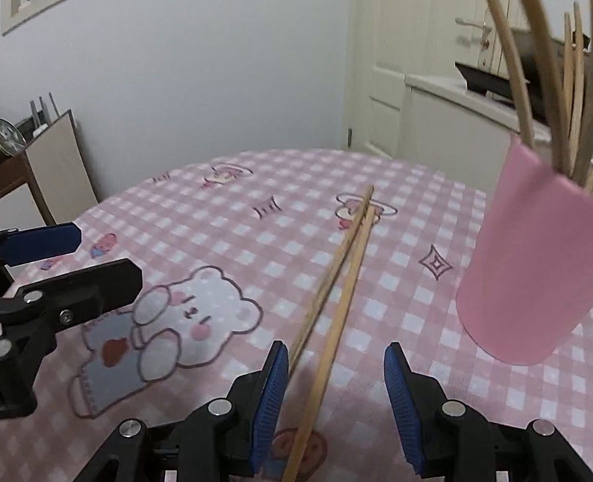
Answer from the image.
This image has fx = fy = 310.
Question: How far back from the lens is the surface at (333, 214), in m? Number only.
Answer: 0.25

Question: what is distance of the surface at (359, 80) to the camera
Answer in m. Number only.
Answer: 1.41

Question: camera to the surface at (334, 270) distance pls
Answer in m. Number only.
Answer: 0.20

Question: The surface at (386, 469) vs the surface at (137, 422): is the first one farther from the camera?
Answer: yep

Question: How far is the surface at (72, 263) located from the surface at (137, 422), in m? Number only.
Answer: 0.23

